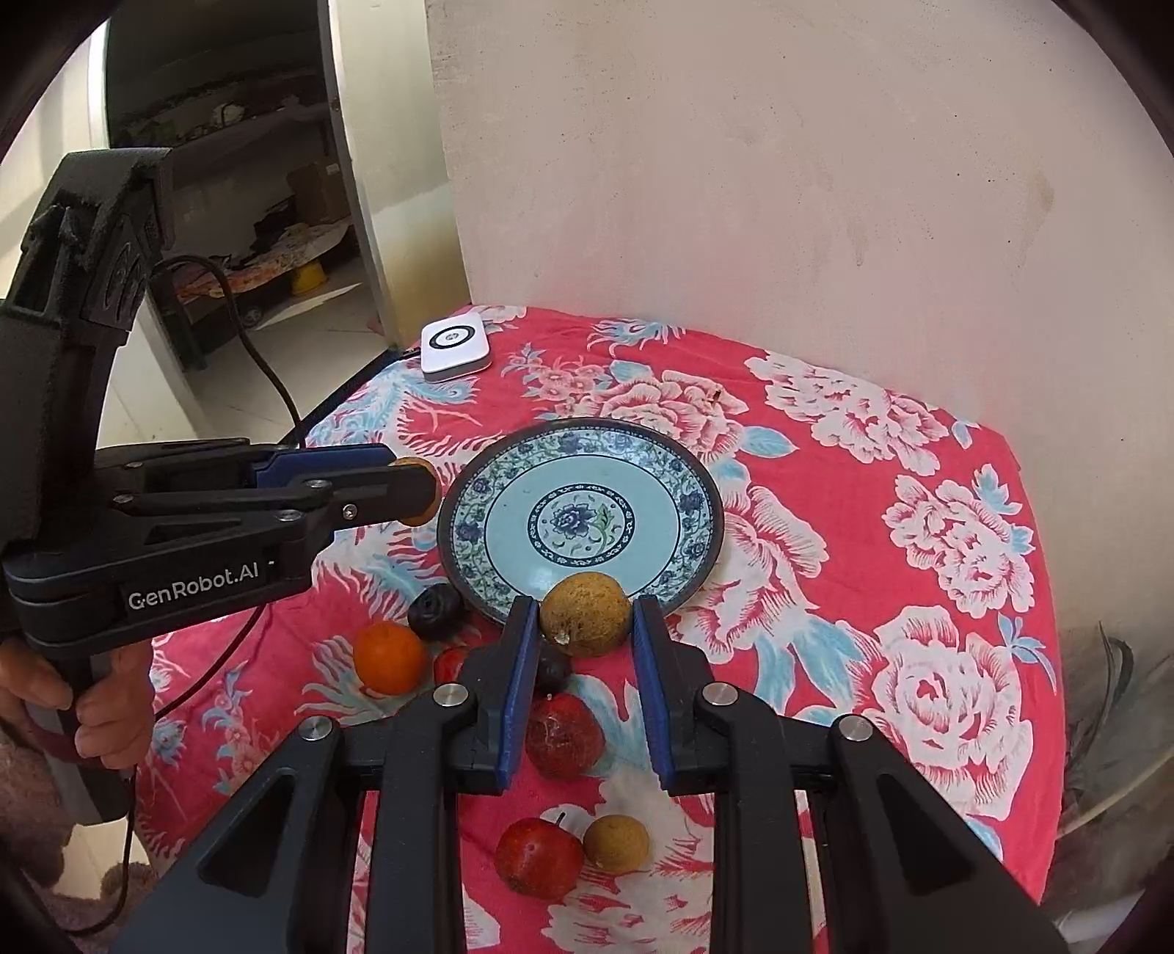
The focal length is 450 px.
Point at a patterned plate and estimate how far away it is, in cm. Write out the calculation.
Location: (560, 498)
Endpoints: (439, 525), (721, 509)
Apparent span = sqrt((721 - 439)^2 + (525 - 509)^2) = 282 px
Actual span: about 14.9 cm
Depth = focal length * actual span / apparent span = 450 * 14.9 / 282 = 23.8 cm
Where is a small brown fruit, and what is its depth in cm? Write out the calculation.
Location: (585, 614)
Endpoints: (565, 578), (604, 653)
Apparent span = sqrt((604 - 565)^2 + (653 - 578)^2) = 85 px
Actual span: about 2.2 cm
Depth = focal length * actual span / apparent span = 450 * 2.2 / 85 = 11.6 cm
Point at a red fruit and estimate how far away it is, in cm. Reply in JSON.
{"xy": [536, 859], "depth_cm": 11.4}
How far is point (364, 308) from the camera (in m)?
1.86
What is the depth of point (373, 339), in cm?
159.4
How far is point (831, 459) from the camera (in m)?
0.27
